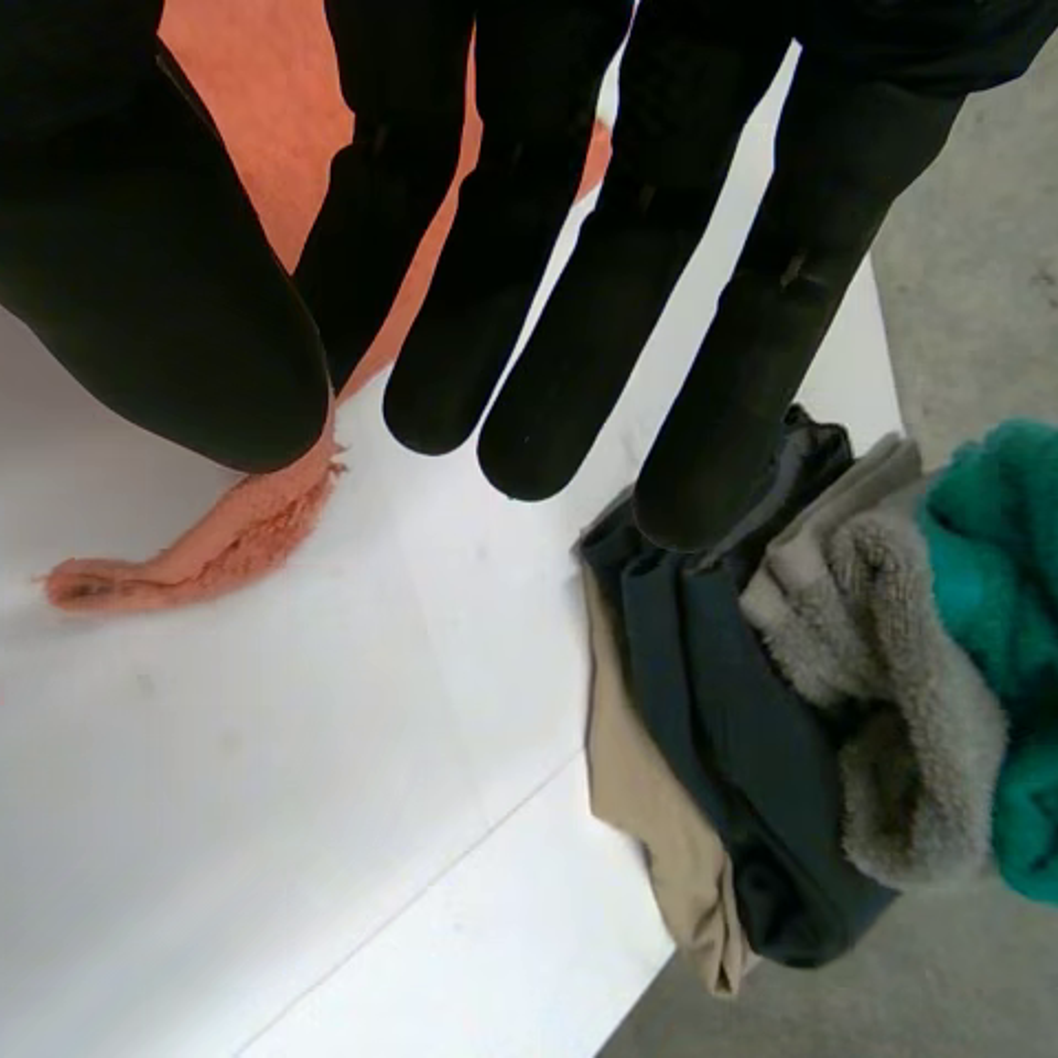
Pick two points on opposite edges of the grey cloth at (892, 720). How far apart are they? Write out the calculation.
True span ~ 15.7 cm
Edge pixels: (819, 498), (946, 883)
Span in pixels = sqrt((946 - 819)**2 + (883 - 498)**2) = 405 px
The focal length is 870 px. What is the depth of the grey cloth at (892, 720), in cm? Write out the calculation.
Distance from the camera = focal length * true span / span in pixels = 870 * 15.7 / 405 = 33.7 cm
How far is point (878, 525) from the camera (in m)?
0.322
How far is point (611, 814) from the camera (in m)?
0.384
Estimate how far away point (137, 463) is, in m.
0.253
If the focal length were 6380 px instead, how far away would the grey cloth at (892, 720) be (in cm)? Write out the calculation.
Distance from the camera = focal length * true span / span in pixels = 6380 * 15.7 / 405 = 247.3 cm
